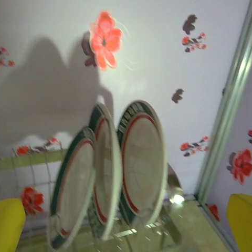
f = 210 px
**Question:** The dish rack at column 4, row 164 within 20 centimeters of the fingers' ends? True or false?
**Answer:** False

